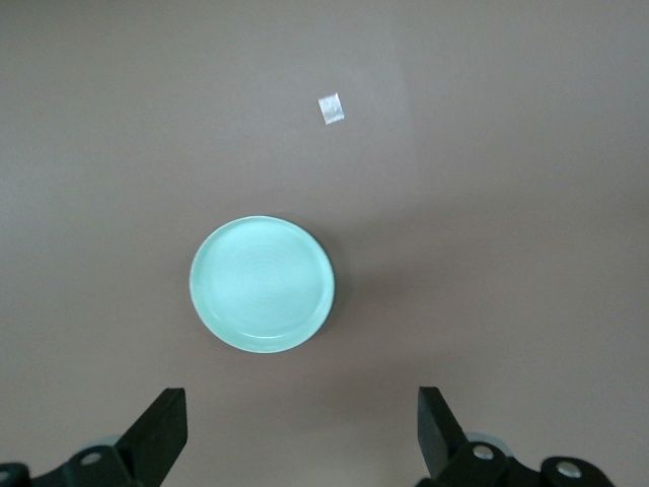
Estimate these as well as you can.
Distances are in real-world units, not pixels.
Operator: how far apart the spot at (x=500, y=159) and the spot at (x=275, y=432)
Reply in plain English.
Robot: That's roughly 48.9 cm.
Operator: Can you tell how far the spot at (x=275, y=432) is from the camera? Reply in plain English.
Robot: 57.8 cm from the camera.
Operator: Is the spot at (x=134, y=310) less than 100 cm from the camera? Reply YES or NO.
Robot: YES
